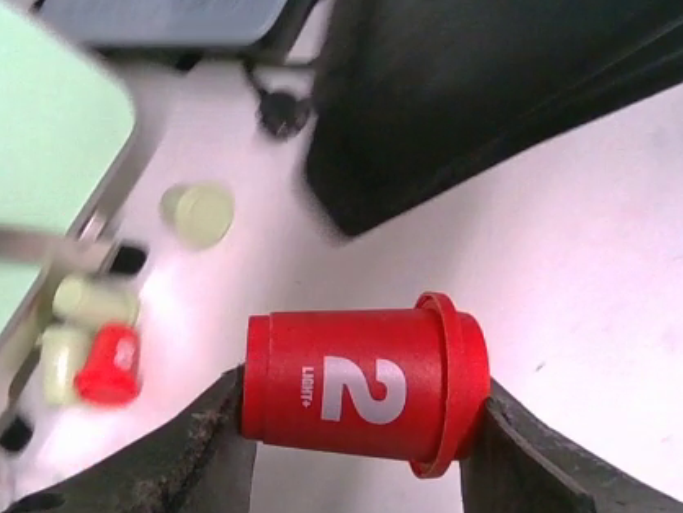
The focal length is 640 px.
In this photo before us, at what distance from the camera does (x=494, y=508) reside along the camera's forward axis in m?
0.100

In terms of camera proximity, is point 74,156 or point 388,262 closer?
point 388,262

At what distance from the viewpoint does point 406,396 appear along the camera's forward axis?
11.2 cm

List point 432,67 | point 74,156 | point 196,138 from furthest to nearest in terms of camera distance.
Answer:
point 196,138 > point 74,156 > point 432,67

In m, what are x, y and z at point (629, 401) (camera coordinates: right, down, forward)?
(0.112, 0.056, 0.246)

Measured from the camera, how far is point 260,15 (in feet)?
1.305

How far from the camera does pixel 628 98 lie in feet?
0.264

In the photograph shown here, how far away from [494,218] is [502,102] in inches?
9.28

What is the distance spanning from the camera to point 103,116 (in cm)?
39.3

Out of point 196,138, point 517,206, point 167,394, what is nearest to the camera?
point 517,206

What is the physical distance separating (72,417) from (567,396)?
286mm

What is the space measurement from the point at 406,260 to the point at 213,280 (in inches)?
4.82

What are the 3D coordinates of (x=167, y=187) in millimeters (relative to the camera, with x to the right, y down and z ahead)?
(-119, -47, 440)

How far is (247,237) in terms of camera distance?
15.09 inches

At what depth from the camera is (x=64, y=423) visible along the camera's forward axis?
37.9 cm

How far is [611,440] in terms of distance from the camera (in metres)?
0.242

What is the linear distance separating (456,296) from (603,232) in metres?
0.070

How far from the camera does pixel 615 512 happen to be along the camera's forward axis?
0.069 m

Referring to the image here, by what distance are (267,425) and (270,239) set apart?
0.868 ft

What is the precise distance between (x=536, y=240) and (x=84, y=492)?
0.838 ft

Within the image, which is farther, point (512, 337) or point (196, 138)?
point (196, 138)

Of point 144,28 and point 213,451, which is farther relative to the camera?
point 144,28

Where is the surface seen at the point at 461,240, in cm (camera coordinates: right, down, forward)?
(5.8, -0.7, 31.5)
